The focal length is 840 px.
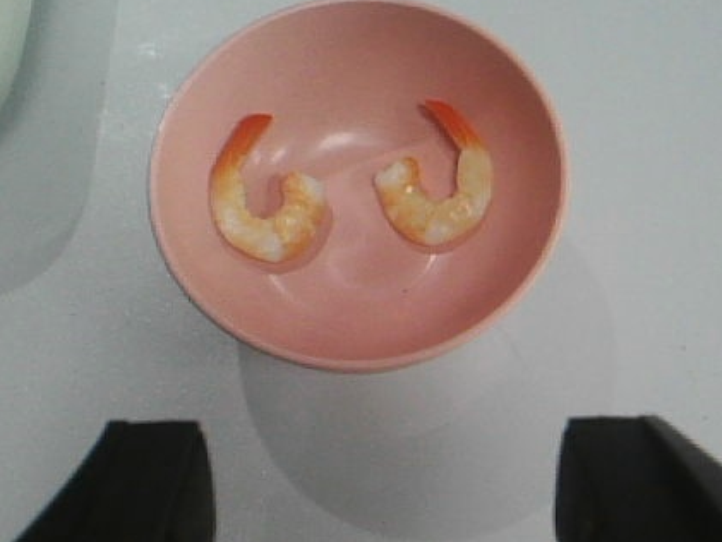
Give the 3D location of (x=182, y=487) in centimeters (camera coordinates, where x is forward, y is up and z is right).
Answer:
(9.8, -2.5, -2.1)

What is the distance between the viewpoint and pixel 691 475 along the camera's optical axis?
0.094 metres

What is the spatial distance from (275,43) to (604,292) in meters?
0.152

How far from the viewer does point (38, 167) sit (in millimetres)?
345

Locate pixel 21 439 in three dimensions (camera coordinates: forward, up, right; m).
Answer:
(0.304, -0.060, -0.121)

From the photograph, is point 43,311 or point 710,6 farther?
point 710,6

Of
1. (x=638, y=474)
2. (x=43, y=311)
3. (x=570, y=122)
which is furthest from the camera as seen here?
(x=570, y=122)

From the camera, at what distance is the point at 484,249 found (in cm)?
30.5

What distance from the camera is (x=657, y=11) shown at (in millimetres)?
364

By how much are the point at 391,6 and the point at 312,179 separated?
70mm

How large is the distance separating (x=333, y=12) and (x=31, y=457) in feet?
0.622

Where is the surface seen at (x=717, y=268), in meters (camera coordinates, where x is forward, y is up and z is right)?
(0.318, 0.001, 0.134)

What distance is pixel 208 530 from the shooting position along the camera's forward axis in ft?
0.372

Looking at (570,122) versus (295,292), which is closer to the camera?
(295,292)

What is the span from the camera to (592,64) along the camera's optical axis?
0.355m

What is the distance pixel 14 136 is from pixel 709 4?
0.982 feet

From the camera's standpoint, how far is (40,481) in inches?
11.74

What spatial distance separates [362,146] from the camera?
33.0 cm

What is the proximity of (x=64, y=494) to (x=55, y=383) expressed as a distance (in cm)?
23.0

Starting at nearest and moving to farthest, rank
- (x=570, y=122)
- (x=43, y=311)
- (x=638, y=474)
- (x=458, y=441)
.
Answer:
1. (x=638, y=474)
2. (x=458, y=441)
3. (x=43, y=311)
4. (x=570, y=122)

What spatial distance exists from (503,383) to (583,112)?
0.395 ft

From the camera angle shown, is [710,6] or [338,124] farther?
[710,6]

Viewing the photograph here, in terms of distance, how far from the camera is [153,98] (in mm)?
356
